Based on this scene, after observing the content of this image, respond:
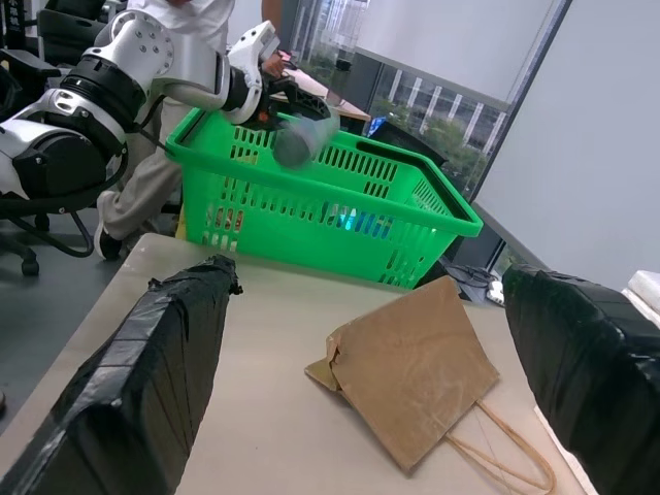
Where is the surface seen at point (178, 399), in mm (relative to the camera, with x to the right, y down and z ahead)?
(-25, 26, 68)

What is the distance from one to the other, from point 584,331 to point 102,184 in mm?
333

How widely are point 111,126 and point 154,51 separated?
0.08 m

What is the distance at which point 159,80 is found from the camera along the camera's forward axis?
357 millimetres

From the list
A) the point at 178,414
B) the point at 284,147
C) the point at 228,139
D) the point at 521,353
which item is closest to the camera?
the point at 178,414

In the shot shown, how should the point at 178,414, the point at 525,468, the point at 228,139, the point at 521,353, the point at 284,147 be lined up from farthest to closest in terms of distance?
the point at 228,139, the point at 284,147, the point at 525,468, the point at 521,353, the point at 178,414

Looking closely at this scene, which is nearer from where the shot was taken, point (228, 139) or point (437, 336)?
point (437, 336)

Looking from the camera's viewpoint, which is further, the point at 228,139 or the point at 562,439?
the point at 228,139

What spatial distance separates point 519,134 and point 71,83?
97.7 centimetres

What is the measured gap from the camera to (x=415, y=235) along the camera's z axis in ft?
1.75

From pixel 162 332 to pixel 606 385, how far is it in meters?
0.07

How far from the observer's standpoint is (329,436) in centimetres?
32.1

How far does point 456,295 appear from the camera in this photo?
0.44 meters

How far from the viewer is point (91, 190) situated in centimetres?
30.5

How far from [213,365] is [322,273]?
45.0 cm

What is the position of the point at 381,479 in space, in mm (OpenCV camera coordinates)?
(42, 174, 303)

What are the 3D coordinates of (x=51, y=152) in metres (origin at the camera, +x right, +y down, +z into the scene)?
(-0.185, -0.065, 0.271)

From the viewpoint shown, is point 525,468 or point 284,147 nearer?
point 525,468

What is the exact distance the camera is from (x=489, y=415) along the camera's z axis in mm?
378

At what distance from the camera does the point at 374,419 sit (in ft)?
1.10

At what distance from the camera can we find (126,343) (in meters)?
0.06

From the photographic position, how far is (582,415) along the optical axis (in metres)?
0.07

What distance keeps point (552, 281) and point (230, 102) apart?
15.90 inches
